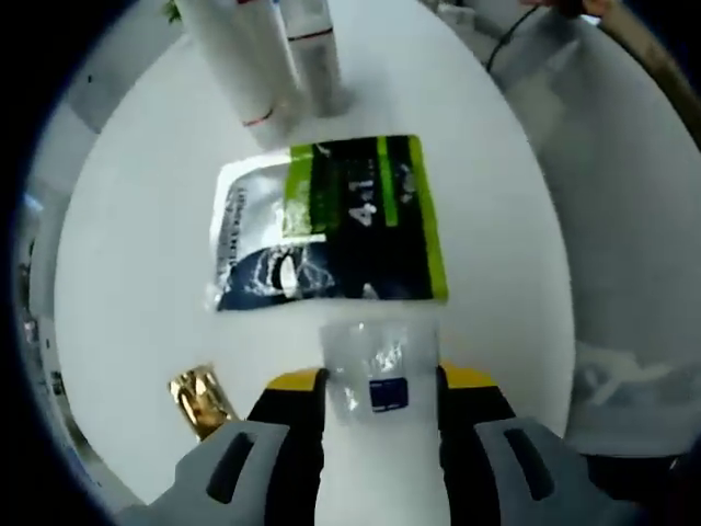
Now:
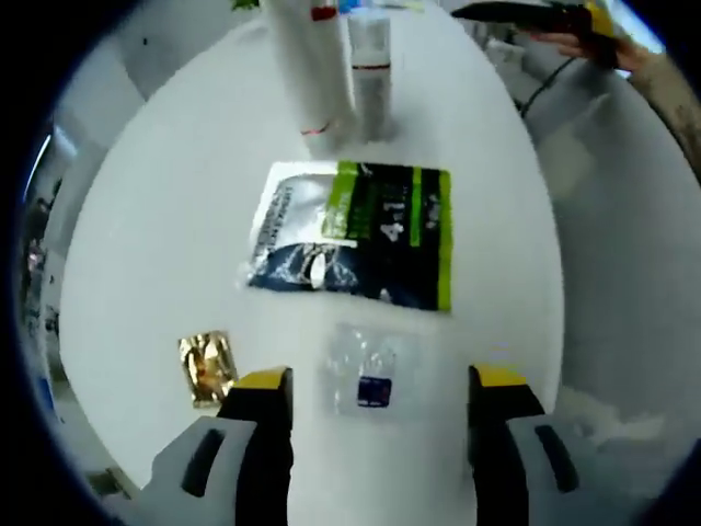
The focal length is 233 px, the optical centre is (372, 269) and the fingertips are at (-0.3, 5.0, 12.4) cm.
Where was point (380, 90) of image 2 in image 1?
[323, 58]
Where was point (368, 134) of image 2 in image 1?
[319, 110]
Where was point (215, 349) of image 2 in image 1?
[203, 385]
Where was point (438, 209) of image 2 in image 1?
[412, 179]
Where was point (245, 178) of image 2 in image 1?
[195, 190]
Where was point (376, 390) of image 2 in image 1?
[391, 392]
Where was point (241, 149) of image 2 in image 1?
[187, 160]
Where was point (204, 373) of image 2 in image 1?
[201, 411]
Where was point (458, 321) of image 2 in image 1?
[456, 307]
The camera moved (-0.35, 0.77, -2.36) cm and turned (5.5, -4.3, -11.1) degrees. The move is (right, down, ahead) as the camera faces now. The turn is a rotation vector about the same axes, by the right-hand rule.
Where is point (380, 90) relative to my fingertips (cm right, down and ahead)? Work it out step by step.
Match in image 1: (323, 58)
Lens distortion: too large to triangulate
Depth by eye ≈ 13.7 cm
Right of the camera ≈ 0.6 cm
Down from the camera ≈ -13.5 cm
Offset = (right, down, depth) - fingertips = (0.6, -13.5, 13.7) - (-0.3, 5.0, 12.4) = (0.9, -18.5, 1.3) cm
Would closing now pinch that exact spot? no
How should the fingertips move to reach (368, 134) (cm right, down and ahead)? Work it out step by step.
Match in image 1: (319, 110)
Lens distortion: too large to triangulate
Depth by eye ≈ 18.7 cm
Right of the camera ≈ -0.4 cm
Down from the camera ≈ -12.3 cm
Offset = (right, down, depth) - fingertips = (-0.4, -12.3, 18.7) - (-0.3, 5.0, 12.4) = (-0.1, -17.3, 6.3) cm
Would closing now pinch that exact spot? no
